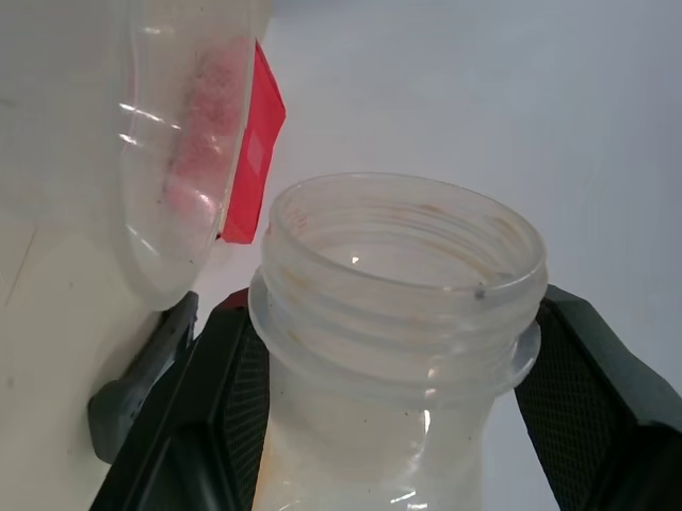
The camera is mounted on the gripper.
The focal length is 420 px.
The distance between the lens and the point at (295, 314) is 69 mm.
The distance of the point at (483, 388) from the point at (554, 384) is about 13 mm.
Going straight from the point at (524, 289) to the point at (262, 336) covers 45 mm.
